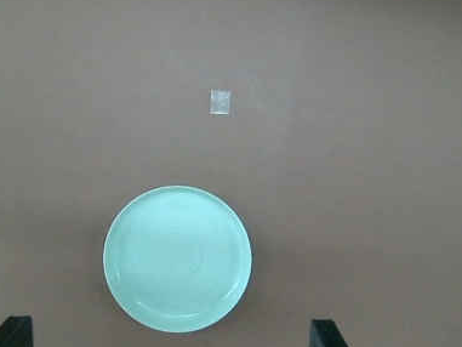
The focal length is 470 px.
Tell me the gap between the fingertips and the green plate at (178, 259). 17.4 inches
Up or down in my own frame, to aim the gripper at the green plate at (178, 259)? down
